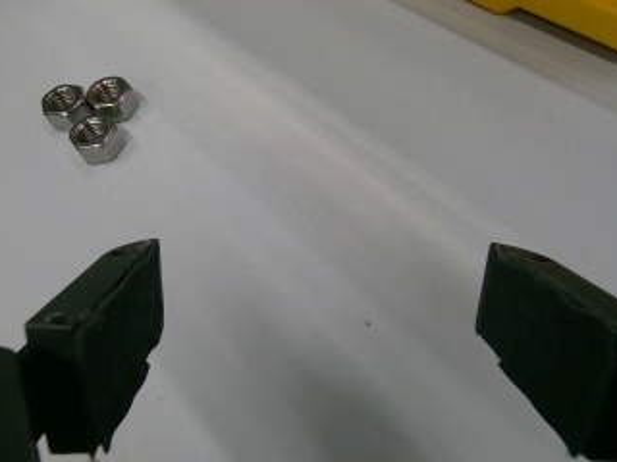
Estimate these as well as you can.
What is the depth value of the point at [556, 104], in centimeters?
20.4 cm.
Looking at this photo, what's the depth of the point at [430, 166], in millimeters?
187 mm.
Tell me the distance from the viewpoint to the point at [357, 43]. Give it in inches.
9.0 in.
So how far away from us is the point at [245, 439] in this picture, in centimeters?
13.5 cm.
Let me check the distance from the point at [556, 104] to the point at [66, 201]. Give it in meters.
0.231 m.
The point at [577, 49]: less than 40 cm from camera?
Yep.
